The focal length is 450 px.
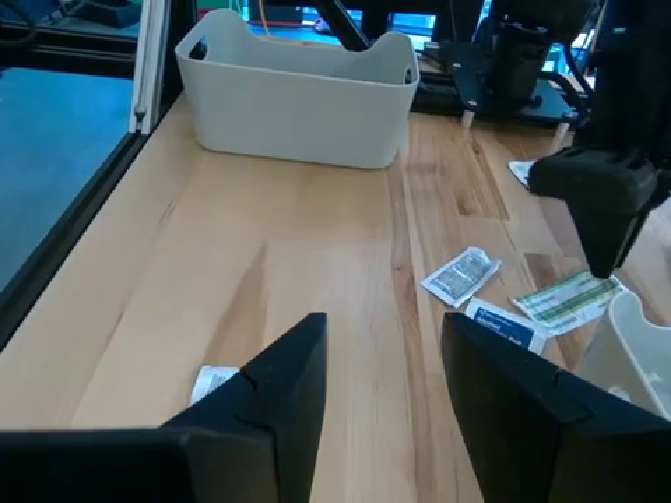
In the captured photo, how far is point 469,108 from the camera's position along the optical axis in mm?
470

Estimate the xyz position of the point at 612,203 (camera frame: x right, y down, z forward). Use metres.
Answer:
(0.145, -0.025, 0.231)

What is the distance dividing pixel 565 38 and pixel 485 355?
0.485 meters

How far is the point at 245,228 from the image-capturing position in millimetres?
332

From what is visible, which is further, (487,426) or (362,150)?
(362,150)

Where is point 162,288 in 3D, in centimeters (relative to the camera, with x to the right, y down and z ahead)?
(-10.7, 2.3, 28.3)

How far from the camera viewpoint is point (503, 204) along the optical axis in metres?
0.386

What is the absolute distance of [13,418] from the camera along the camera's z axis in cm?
21.6

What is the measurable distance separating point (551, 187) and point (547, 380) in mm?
202

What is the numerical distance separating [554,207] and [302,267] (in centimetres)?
23.3

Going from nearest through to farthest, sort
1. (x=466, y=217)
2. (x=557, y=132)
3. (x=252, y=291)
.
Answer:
(x=252, y=291), (x=466, y=217), (x=557, y=132)

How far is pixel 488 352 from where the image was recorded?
3.16 inches

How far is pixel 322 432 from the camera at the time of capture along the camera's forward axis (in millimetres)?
225

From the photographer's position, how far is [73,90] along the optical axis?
2.164m

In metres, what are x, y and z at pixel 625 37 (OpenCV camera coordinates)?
(0.158, -0.117, 0.239)

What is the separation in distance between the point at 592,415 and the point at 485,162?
408mm

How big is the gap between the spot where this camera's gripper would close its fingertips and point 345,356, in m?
0.155

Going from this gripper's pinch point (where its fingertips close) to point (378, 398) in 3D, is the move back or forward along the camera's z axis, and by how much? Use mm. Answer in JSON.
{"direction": "forward", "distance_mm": 132}

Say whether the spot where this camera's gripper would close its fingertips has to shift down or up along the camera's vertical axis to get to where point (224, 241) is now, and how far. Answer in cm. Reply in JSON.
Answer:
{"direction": "up", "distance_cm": 2.6}

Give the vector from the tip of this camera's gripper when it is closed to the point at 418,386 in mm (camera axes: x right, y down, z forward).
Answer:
(32, 56, 139)

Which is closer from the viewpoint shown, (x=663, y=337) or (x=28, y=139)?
(x=663, y=337)

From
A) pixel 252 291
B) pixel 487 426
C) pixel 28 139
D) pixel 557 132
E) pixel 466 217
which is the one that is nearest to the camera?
pixel 487 426

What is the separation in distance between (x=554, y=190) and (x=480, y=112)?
264 millimetres

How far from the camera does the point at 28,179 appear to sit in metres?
1.633

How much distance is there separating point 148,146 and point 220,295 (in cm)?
19.1

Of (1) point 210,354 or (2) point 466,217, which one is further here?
(2) point 466,217

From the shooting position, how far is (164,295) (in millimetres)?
279
